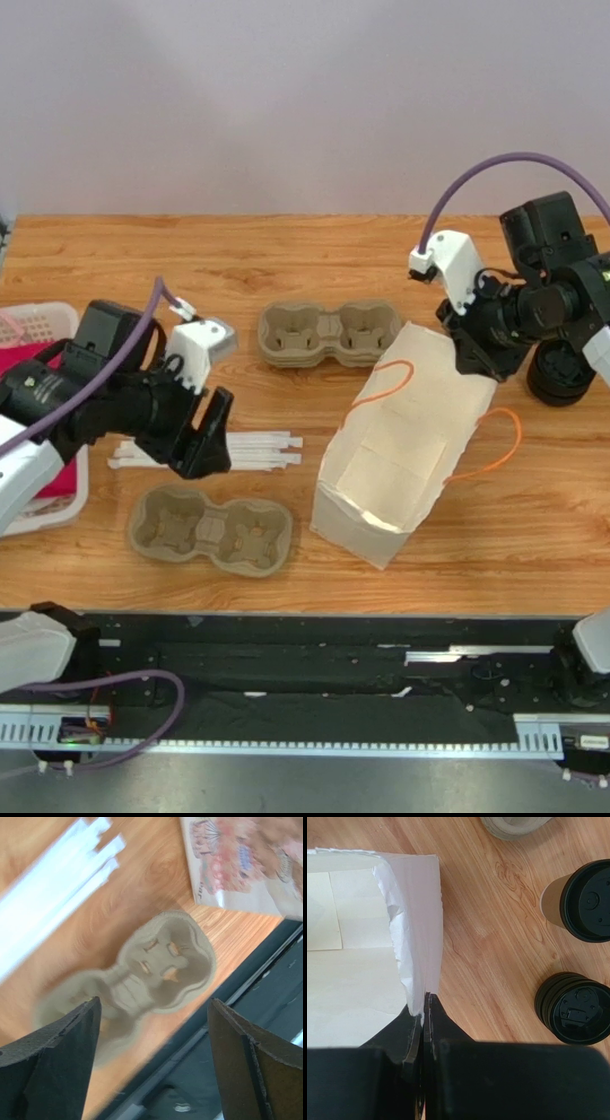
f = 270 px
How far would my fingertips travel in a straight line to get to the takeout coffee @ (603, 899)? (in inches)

9.8

